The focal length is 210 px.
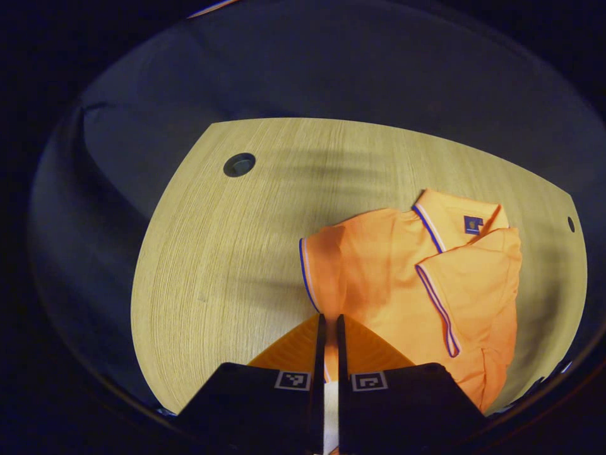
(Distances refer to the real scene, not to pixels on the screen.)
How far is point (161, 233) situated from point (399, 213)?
37.2 centimetres

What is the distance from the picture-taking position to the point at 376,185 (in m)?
0.272

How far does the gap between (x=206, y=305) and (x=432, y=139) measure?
49.6cm

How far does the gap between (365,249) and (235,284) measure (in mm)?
167

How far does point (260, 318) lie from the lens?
0.707 feet

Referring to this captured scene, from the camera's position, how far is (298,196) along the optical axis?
0.277 m

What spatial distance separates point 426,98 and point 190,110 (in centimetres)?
45.3

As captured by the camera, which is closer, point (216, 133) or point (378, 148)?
point (378, 148)

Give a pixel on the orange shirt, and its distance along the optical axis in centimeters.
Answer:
[406, 278], 20.2 centimeters

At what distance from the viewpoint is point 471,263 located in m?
0.191

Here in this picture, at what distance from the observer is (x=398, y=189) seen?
265mm

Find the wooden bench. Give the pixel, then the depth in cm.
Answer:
(230, 252), 25.5 cm

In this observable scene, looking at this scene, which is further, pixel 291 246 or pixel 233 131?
pixel 233 131

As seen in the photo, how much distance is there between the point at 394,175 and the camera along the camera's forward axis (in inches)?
10.86

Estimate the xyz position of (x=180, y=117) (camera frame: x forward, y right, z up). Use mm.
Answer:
(314, -275, 266)

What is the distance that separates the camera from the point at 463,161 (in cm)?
27.6

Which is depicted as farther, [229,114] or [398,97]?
[229,114]

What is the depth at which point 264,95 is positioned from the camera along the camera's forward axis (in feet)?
0.956

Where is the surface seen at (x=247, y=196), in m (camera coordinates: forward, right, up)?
(0.288, -0.083, 0.051)
